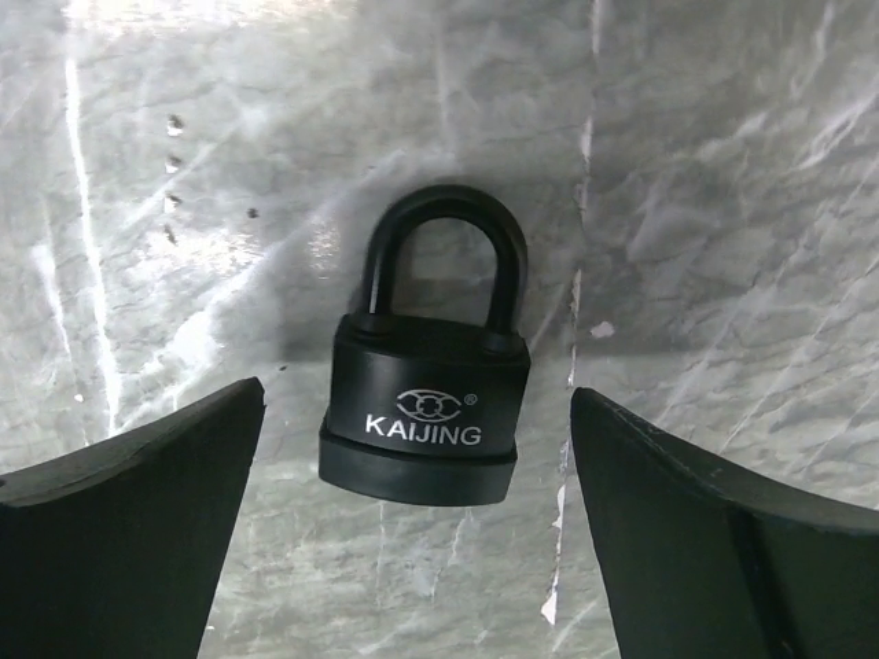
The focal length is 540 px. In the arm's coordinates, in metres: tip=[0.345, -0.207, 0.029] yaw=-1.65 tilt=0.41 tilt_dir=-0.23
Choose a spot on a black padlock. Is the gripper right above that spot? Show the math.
Black padlock: pixel (427, 398)
Where the gripper would land: (416, 396)
Offset right in the image ≈ 0.003 m
Offset up in the image ≈ 0.006 m
Image right, in the arm's axes = (cos(yaw), sin(yaw)) = (cos(-1.65), sin(-1.65)) = (-0.079, -0.997)
Image up, in the arm's axes = (-sin(yaw), cos(yaw)) = (0.997, -0.079)
Move = offset right * image right + offset up * image up = 0.003 * (-0.079, -0.997) + 0.006 * (0.997, -0.079) = (0.006, -0.003) m
New position = tip + move = (0.345, -0.207) + (0.006, -0.003) = (0.351, -0.210) m
Distance to move = sqrt(0.006^2 + (-0.003)^2) = 0.007 m
Lined up (within 0.02 m)? 0.007 < 0.02, so yes
